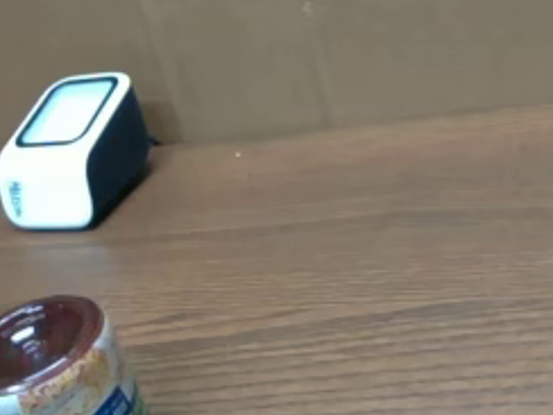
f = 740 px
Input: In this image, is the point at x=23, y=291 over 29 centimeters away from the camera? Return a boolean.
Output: True
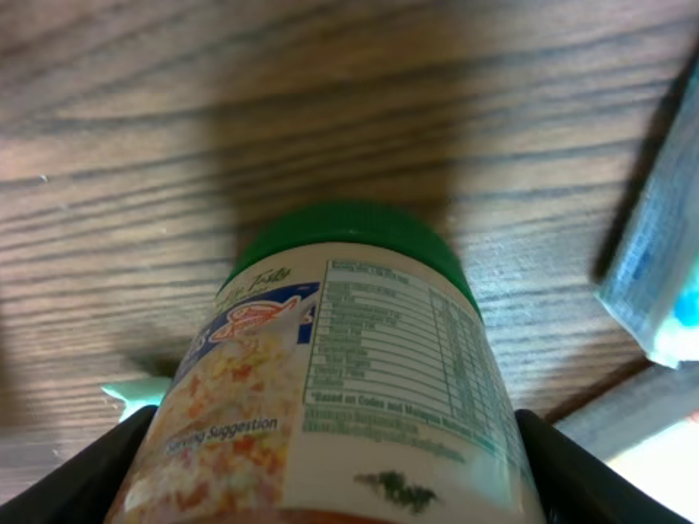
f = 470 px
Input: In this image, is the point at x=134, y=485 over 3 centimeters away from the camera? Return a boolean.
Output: True
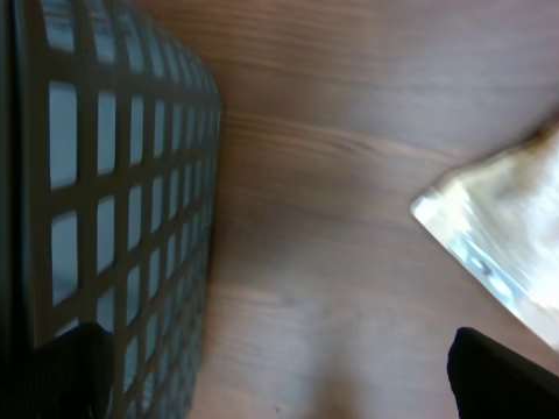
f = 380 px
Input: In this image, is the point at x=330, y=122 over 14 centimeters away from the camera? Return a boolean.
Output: True
